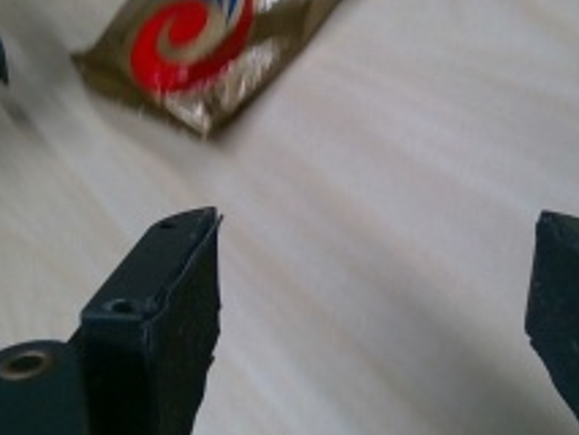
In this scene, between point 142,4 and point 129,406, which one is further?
point 142,4

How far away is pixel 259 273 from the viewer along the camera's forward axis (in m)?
0.178

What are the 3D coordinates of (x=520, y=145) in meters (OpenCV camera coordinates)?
(0.065, -0.020, 0.164)

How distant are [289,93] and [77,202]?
90 millimetres

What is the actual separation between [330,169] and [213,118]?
0.155 feet

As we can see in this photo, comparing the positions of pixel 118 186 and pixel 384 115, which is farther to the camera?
pixel 118 186

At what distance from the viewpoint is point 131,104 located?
223 mm

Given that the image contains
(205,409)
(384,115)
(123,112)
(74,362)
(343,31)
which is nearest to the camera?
(74,362)

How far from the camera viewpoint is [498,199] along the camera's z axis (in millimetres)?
159

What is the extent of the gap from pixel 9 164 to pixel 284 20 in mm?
134

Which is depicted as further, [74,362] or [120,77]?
[120,77]

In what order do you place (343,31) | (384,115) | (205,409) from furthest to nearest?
(343,31) > (384,115) > (205,409)

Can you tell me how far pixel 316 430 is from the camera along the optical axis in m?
0.149

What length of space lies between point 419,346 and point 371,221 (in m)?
0.040

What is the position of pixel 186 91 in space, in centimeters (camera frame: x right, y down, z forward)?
(-3.6, -4.4, 20.7)

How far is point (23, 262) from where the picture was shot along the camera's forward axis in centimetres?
22.2

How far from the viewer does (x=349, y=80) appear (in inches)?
7.91

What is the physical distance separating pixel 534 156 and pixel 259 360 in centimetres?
9.5

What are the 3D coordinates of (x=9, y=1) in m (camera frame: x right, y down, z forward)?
(-0.154, -0.119, 0.329)

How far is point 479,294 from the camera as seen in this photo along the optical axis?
14.8cm

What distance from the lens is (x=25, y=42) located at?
30.0cm

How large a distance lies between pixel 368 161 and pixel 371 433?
8.0cm

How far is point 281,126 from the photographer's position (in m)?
0.203
